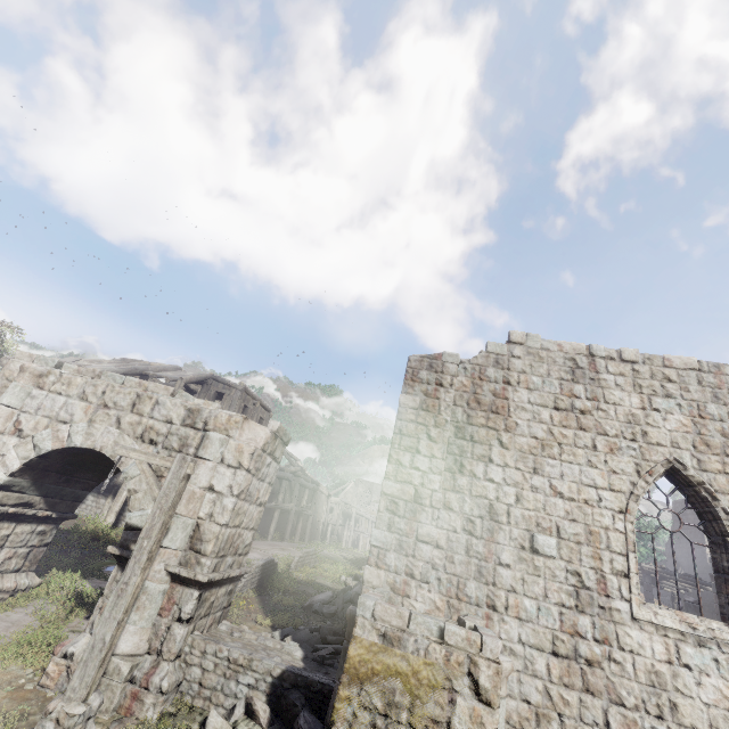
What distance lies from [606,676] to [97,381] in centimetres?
1309

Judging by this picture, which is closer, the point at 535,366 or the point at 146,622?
the point at 146,622

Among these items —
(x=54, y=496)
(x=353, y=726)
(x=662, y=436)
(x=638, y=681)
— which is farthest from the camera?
(x=54, y=496)

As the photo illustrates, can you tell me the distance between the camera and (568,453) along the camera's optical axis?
8.51m

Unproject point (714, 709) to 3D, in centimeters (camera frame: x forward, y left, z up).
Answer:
(632, -607, -597)

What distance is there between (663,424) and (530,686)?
628cm

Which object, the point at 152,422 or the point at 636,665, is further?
the point at 152,422

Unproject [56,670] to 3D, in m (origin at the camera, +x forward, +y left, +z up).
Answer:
(6.80, 5.75, -5.70)

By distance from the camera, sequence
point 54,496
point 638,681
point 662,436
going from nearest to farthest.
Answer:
point 638,681 < point 662,436 < point 54,496

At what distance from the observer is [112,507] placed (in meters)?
17.0

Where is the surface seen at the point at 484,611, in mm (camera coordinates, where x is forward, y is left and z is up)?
(7340, -2420, -4966)

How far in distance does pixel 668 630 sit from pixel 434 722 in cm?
533

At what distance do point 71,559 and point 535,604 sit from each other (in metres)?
15.0

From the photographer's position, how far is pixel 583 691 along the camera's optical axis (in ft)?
21.8

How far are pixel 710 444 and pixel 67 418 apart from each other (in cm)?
1538

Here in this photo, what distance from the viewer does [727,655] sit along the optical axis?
6.64 m

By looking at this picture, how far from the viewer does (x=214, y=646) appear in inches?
293

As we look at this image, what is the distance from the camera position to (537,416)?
8.95m

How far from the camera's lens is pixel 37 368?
970 centimetres

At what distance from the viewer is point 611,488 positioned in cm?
811

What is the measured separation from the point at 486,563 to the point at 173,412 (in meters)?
8.16

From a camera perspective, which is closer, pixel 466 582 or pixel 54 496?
pixel 466 582

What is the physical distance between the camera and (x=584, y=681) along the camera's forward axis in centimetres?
670
